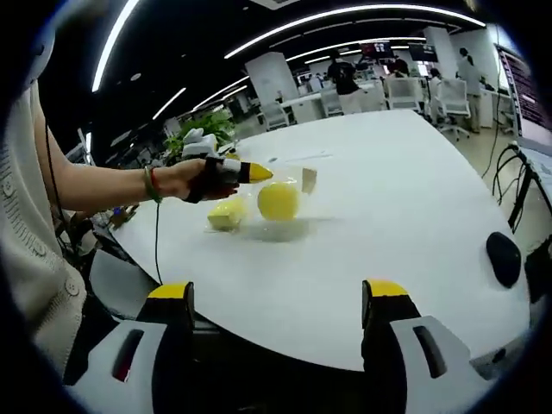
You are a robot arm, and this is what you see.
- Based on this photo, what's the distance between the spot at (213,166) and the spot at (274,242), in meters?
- about 0.188 m
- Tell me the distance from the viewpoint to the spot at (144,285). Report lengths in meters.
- about 0.373 m
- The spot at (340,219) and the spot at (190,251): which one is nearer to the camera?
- the spot at (340,219)
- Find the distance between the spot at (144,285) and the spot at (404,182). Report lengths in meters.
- about 0.721 m
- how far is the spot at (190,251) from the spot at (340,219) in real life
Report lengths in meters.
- about 0.378 m
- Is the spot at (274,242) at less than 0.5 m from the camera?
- yes
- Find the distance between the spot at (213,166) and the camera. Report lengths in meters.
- about 0.320 m
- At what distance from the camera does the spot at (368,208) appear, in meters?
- about 0.329 m
